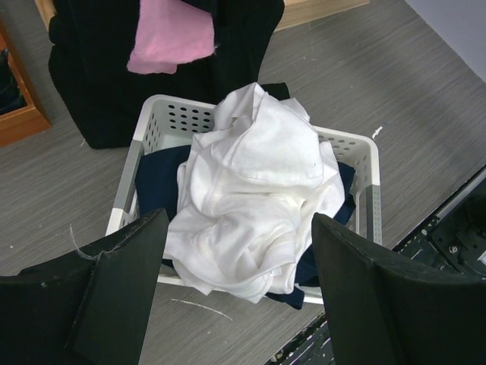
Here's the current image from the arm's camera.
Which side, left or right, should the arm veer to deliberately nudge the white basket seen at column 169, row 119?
Left
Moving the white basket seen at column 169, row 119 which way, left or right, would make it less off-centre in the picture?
Right
